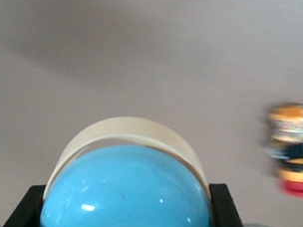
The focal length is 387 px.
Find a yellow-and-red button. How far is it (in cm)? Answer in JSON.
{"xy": [296, 149], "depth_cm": 33.7}
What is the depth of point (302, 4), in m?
0.327
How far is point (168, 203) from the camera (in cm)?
11.6
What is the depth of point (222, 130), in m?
0.365
